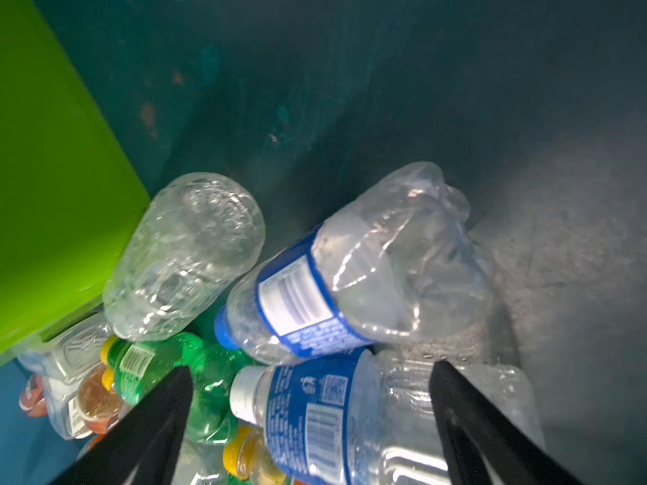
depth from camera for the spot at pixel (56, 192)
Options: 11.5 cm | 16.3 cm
16.3 cm
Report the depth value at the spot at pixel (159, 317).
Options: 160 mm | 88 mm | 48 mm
160 mm
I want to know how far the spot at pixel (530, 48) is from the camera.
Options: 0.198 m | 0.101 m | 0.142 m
0.101 m
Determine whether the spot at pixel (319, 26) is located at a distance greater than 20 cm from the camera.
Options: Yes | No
No
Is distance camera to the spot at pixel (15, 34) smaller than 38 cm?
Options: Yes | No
Yes
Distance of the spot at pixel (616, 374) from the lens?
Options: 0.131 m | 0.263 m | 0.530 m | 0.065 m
0.131 m
